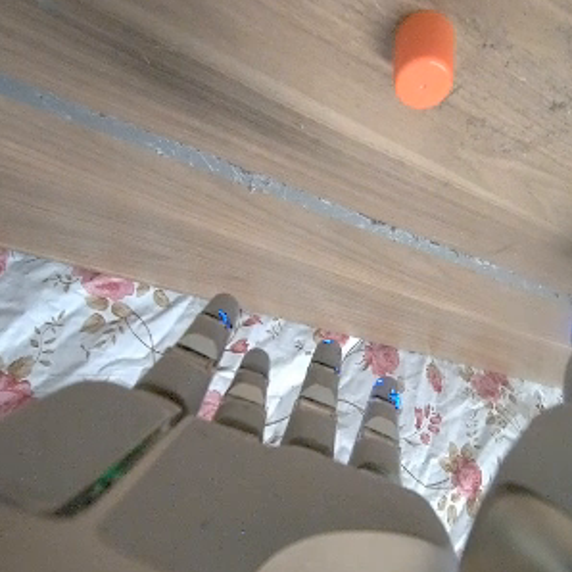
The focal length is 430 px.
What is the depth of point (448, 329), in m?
0.564
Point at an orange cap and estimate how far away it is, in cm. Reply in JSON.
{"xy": [425, 31], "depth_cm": 18.3}
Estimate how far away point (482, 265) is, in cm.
39.2
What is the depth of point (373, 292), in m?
0.469
